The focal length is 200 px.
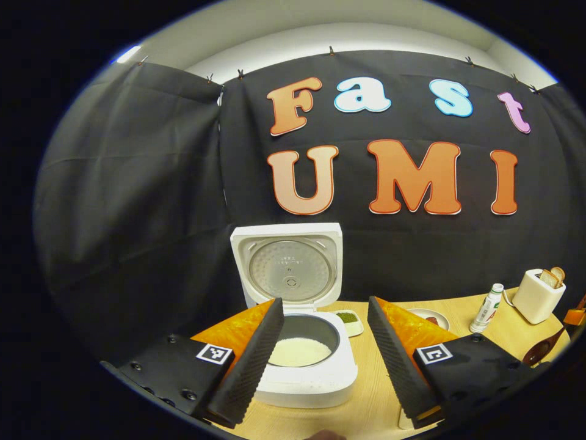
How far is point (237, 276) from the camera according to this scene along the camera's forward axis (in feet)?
3.526

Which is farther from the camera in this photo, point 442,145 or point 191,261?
point 191,261

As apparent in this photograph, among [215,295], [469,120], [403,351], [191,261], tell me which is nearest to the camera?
[403,351]

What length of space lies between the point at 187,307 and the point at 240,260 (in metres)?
0.579

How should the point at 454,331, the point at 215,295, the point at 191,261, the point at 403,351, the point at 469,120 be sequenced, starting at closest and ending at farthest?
the point at 403,351
the point at 454,331
the point at 469,120
the point at 191,261
the point at 215,295

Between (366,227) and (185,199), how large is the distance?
79.1cm

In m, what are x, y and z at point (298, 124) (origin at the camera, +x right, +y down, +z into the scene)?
(0.010, -0.496, 0.798)

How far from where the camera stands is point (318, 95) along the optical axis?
73.1cm

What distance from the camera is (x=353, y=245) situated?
2.482 feet

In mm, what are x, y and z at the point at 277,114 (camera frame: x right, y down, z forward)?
(-99, -593, 846)

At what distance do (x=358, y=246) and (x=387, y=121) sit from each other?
59.2 cm

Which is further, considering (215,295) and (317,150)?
(215,295)

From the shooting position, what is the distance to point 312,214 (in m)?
0.829

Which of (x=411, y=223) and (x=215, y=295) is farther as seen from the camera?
(x=215, y=295)

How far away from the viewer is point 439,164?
0.536 metres

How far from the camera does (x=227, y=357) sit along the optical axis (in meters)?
0.063

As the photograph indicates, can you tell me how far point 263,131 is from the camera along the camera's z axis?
35.31 inches

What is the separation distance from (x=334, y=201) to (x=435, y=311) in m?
0.631

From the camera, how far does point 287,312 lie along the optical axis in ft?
1.524

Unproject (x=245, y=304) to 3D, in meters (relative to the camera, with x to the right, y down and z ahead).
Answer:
(-0.324, 0.596, 1.116)

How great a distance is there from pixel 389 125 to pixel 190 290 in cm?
115.6

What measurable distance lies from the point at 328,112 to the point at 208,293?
1105 millimetres

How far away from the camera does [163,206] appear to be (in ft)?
2.216
